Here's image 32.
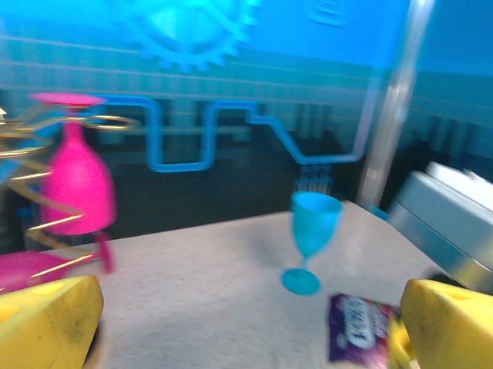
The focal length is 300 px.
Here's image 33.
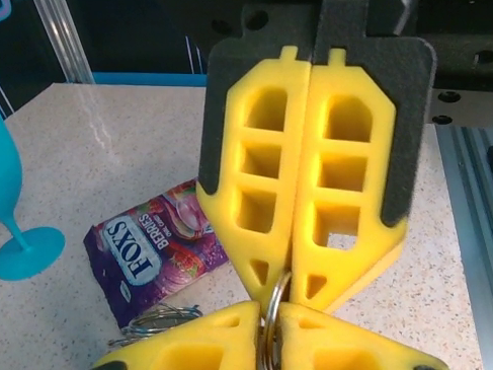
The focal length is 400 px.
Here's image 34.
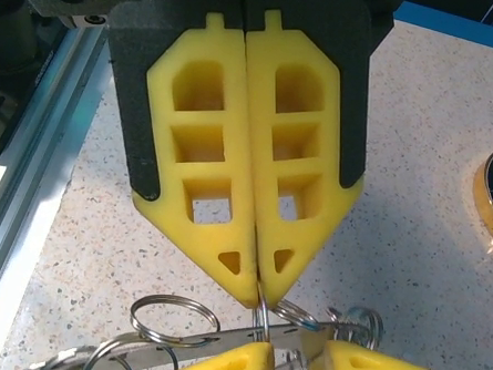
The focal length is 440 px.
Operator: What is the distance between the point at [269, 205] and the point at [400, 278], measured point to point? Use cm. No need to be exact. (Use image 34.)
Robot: 30 cm
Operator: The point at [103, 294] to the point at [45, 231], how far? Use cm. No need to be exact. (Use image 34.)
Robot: 7 cm
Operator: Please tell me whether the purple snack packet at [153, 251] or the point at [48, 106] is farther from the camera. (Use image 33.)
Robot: The point at [48, 106]
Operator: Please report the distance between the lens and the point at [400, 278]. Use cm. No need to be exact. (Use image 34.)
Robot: 36 cm
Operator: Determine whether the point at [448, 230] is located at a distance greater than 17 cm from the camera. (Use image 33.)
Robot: Yes
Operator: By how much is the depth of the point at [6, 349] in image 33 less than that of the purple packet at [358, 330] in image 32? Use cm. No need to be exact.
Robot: 8 cm
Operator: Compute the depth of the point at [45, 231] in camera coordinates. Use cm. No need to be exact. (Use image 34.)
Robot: 33 cm
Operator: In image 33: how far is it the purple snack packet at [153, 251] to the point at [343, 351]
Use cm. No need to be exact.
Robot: 34 cm
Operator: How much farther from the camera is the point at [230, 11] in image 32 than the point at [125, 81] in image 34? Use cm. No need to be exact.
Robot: 49 cm
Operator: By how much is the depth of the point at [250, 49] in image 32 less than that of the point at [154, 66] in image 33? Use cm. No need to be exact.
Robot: 17 cm
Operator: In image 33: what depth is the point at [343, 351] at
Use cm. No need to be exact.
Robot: 7 cm
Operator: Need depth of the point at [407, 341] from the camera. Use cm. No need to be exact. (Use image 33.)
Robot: 32 cm
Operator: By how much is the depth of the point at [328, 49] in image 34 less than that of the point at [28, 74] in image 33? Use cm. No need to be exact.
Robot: 64 cm
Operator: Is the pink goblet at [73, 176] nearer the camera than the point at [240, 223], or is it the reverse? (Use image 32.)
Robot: The pink goblet at [73, 176]
